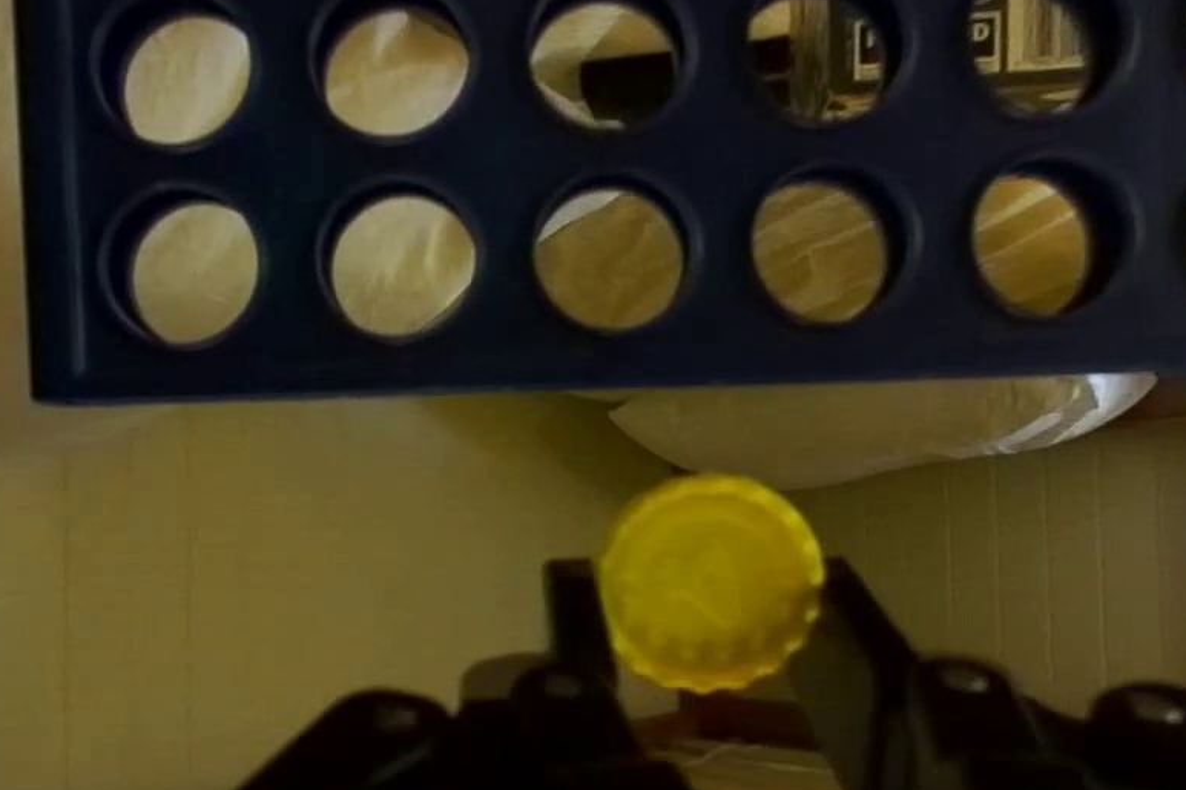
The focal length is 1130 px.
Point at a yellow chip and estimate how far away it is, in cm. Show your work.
Position in the image: (711, 568)
Endpoints: (696, 476), (727, 687)
Apparent span = sqrt((727 - 696)^2 + (687 - 476)^2) = 213 px
Real span ≈ 3.0 cm
Distance = focal length * real span / apparent span = 1130 * 3.0 / 213 = 15.9 cm
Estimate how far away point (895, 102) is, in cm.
17.6
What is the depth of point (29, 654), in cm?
128.2
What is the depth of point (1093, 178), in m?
0.178
